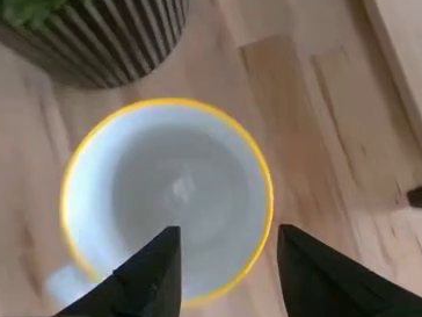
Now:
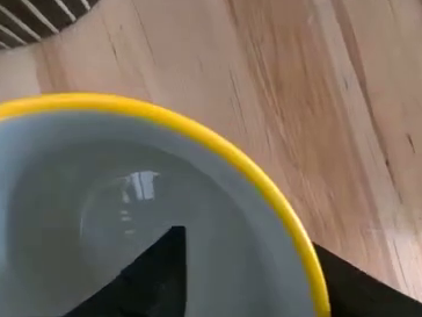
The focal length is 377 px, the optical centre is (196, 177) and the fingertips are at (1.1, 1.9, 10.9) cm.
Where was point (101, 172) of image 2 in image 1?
[169, 160]
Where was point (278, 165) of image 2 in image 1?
[275, 163]
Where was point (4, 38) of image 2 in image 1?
[106, 83]
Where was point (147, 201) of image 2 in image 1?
[190, 184]
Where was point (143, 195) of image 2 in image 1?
[187, 180]
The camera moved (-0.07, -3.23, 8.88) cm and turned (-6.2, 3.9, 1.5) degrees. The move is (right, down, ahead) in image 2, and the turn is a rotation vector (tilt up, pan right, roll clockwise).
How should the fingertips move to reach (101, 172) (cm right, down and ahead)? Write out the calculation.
Same point in image 1: (169, 160)
Lens distortion: small
Without the rotation = (169, 160) rotated by (6.2, -3.9, -1.5) degrees = (142, 120)
Disparity in y = 120 - 172 = -52 px
Pixels from centre = 120 - 177 = -57 px
Depth = (focal length * move down - pixels from centre * move ahead) / disparity = (377 * (-3.23) - (-57) * 8.88) / (-52) = (-1217.71 - (-506.16)) / (-52) = -711.55 / (-52) = 13.7 cm
Right of the camera = (x - centre x) * depth / focal length = (101 - 196) * 13.7 / 377 = -3.5 cm
Down from the camera = (y - centre y) * depth / focal length = (172 - 177) * 13.7 / 377 = -0.2 cm
From the fingertips = (right, down, depth) - fingertips = (-3.5, -0.2, 13.7) - (1.1, 1.9, 10.9) = (-4.6, -2.1, 2.8) cm
Would the fingertips close on that exact spot? no
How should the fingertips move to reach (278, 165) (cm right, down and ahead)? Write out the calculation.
Same point in image 1: (275, 163)
Lens distortion: small
Without the rotation = (275, 163) rotated by (6.2, -3.9, -1.5) degrees = (248, 120)
Disparity in y = 120 - 165 = -45 px
Pixels from centre = 120 - 177 = -57 px
Depth = (focal length * move down - pixels from centre * move ahead) / disparity = (377 * (-3.23) - (-57) * 8.88) / (-45) = (-1217.71 - (-506.16)) / (-45) = -711.55 / (-45) = 15.8 cm
Right of the camera = (x - centre x) * depth / focal length = (278 - 196) * 15.8 / 377 = 3.4 cm
Down from the camera = (y - centre y) * depth / focal length = (165 - 177) * 15.8 / 377 = -0.5 cm
From the fingertips = (right, down, depth) - fingertips = (3.4, -0.5, 15.8) - (1.1, 1.9, 10.9) = (2.3, -2.4, 4.9) cm
Would the fingertips close on that exact spot? no
